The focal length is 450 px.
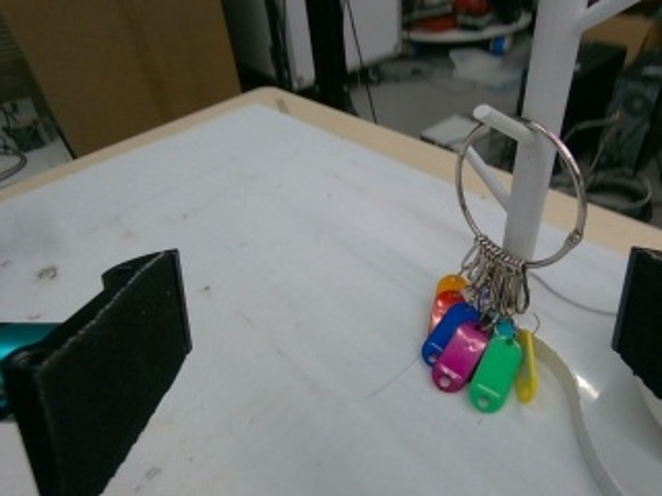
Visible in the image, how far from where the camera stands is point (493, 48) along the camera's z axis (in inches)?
105.35

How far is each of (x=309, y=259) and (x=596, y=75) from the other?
1.510 meters

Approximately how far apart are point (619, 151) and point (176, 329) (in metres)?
1.783

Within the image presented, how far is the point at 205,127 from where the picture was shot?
621 millimetres

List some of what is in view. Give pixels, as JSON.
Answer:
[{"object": "metal ring", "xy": [522, 191]}]

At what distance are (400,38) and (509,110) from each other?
91.2 cm

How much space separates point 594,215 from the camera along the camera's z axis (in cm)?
40.7

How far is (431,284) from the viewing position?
339 mm

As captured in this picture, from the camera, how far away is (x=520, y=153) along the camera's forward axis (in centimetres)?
23.5

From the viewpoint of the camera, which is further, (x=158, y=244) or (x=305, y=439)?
(x=158, y=244)

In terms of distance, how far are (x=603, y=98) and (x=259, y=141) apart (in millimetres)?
1471

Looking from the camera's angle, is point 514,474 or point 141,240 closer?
point 514,474

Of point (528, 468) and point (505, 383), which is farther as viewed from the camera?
point (505, 383)

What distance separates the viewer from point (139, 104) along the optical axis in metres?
1.871

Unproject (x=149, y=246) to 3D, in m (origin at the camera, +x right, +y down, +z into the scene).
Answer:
(-0.166, -0.001, 0.421)

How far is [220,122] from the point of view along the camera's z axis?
62.9cm

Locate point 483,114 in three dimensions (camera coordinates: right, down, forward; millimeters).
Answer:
(66, -58, 191)

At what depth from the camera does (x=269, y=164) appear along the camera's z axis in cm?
51.7
